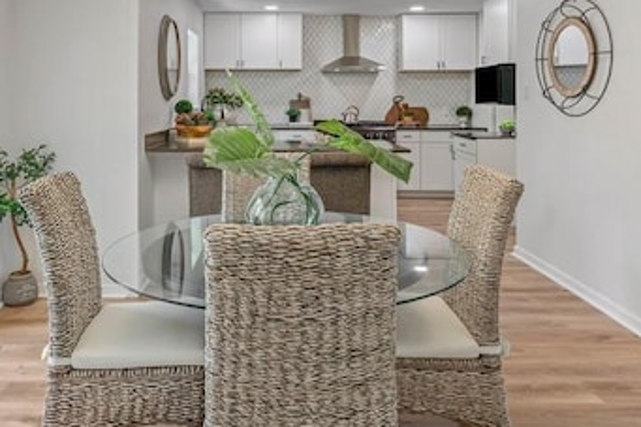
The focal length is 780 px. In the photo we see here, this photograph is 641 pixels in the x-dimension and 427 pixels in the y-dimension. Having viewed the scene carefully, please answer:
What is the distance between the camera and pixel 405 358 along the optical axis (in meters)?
2.41

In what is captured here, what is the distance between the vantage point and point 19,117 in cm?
487

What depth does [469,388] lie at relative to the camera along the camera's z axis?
244 cm

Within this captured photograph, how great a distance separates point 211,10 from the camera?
31.2 feet

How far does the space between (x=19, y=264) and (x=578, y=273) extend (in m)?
3.66

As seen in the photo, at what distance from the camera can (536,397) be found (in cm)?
334

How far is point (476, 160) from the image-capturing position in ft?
28.3

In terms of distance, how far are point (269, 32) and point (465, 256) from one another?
7.60 m

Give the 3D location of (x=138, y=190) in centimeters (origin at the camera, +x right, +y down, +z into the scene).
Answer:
(-117, -14, 494)

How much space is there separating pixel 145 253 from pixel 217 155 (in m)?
0.54

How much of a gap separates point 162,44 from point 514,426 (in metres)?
4.03

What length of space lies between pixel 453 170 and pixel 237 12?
332 cm

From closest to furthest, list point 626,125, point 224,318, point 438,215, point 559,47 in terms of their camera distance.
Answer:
1. point 224,318
2. point 626,125
3. point 559,47
4. point 438,215

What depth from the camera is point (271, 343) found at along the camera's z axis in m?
1.55

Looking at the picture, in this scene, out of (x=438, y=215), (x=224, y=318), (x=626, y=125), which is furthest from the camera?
(x=438, y=215)

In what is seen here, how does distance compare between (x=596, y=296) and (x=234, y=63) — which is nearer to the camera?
(x=596, y=296)

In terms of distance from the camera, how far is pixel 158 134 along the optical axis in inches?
222

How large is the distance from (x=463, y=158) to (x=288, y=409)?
312 inches

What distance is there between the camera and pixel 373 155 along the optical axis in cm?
230

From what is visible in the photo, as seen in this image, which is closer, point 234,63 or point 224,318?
point 224,318

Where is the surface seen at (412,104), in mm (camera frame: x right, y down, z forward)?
(1203, -1438, 10521)

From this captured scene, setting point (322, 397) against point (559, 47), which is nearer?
point (322, 397)

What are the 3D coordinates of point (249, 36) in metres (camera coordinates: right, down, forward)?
(-0.90, -2.20, 9.74)
